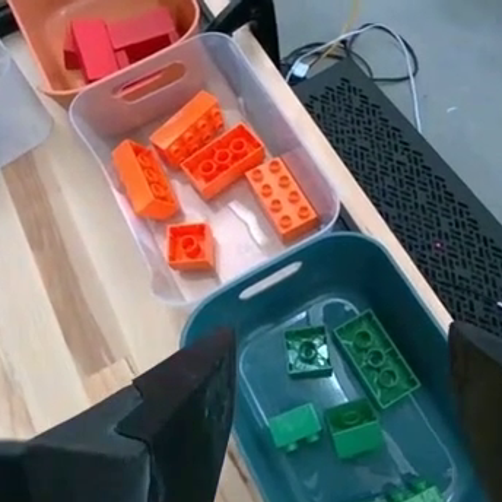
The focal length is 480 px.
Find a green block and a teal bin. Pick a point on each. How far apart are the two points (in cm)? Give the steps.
Green block: pixel (381, 367), depth ≈ 34.1 cm
Teal bin: pixel (336, 279), depth ≈ 35.6 cm
Gap in the image plane ≈ 7.0 cm
Depth gap = 35.6 − 34.1 = 1.5 cm
Total distance = √(gap in the image plane² + depth gap²) = √(7.0² + 1.5²) = 7.2 cm
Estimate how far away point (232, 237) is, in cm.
40.0
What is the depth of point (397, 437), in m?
0.334
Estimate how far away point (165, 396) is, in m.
0.072
